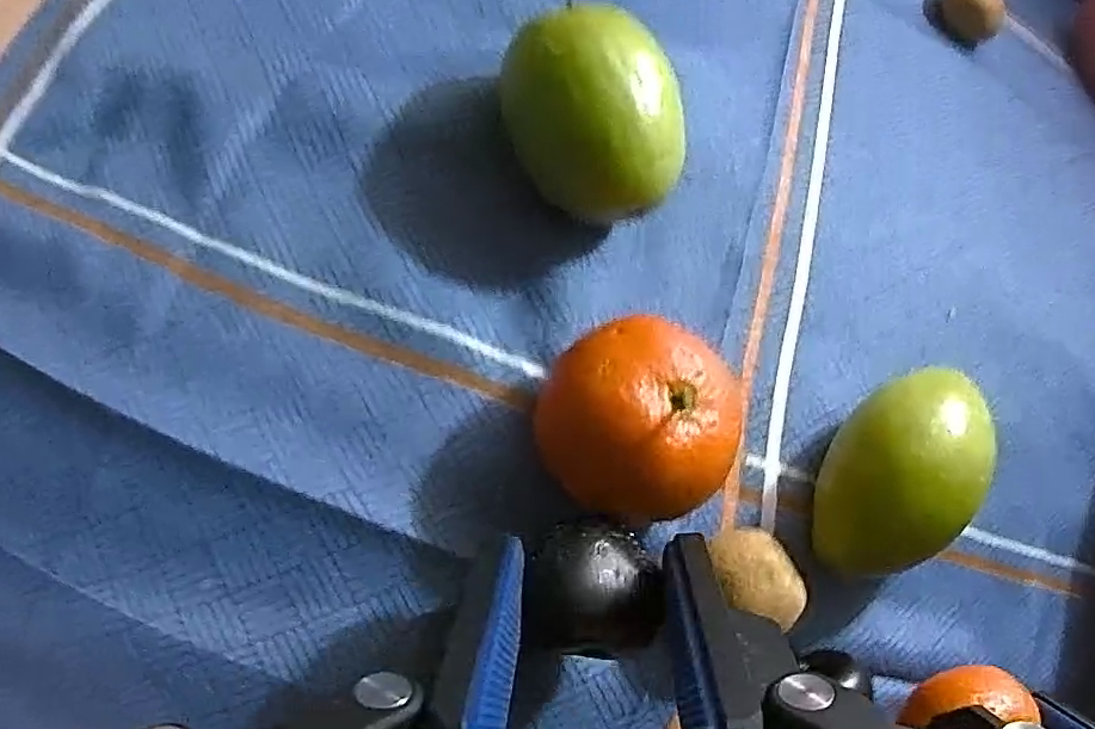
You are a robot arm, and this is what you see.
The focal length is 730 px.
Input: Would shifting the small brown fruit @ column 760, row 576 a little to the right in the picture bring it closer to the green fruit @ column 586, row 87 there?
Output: no
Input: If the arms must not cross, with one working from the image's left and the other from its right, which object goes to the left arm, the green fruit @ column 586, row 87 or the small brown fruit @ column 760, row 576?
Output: the green fruit
